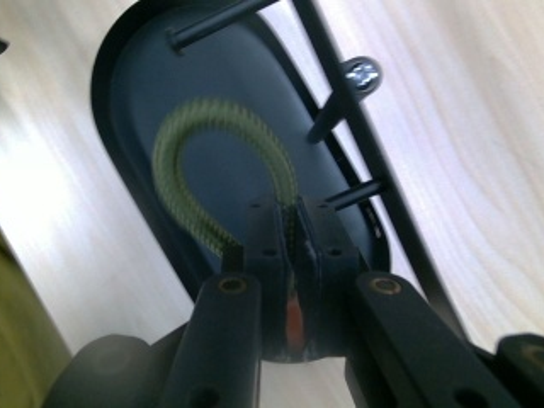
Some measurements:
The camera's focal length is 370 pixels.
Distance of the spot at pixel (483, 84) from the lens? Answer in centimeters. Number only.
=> 28.7
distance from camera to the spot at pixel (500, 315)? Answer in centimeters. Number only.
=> 30.4
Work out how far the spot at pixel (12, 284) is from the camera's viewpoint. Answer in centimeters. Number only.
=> 36.0
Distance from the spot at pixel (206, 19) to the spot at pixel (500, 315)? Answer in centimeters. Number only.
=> 31.6
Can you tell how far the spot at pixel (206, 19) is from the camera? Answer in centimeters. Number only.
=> 11.1
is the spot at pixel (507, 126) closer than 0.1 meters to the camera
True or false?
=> false
